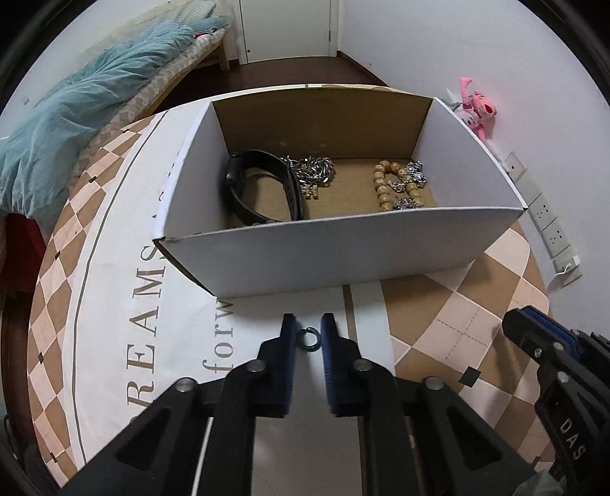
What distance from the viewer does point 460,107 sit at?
53.5 cm

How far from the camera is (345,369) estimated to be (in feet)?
0.262

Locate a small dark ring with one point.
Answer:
[308,338]

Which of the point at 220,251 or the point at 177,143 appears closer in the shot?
the point at 220,251

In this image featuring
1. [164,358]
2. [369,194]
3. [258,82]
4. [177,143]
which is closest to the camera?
[164,358]

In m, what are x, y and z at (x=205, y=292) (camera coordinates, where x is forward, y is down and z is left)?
(0.138, 0.021, 0.064)

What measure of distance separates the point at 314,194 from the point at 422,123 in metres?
0.115

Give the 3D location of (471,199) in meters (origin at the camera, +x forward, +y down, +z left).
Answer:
(0.126, -0.041, -0.112)

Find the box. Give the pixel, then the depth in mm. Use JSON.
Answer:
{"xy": [343, 248], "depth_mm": 96}

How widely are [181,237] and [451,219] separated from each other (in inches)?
4.21

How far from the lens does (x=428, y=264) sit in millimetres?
128

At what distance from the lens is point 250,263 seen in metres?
0.097

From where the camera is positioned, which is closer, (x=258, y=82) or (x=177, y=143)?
(x=177, y=143)

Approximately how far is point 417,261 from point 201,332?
0.133m

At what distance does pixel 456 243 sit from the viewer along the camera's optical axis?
106mm

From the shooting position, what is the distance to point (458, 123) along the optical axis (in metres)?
0.117

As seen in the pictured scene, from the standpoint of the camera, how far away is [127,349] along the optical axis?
117 mm

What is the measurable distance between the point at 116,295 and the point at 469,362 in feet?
0.836

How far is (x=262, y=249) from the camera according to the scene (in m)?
0.088

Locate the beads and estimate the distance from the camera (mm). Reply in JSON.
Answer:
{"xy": [385, 187], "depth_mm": 165}
